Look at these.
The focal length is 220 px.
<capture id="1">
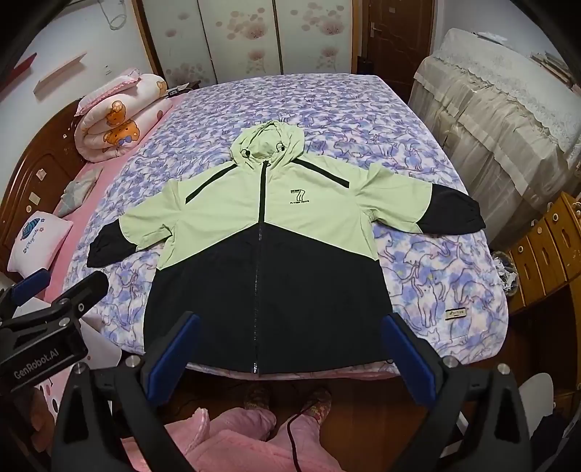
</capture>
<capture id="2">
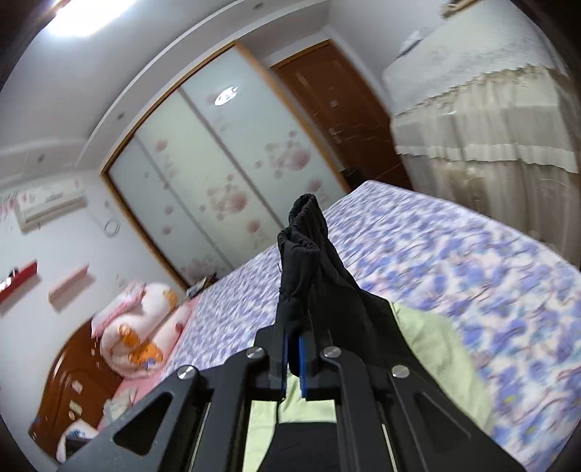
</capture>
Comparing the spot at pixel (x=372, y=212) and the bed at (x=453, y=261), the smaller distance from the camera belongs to the bed at (x=453, y=261).
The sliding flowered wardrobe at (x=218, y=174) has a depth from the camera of 203.5 cm.
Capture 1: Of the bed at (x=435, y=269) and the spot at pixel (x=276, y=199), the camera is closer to the bed at (x=435, y=269).
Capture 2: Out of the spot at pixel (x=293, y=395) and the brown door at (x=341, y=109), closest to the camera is the spot at pixel (x=293, y=395).
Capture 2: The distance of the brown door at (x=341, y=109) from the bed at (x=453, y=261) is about 261.0 cm.
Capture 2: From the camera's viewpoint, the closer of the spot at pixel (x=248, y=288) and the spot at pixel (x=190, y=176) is the spot at pixel (x=248, y=288).
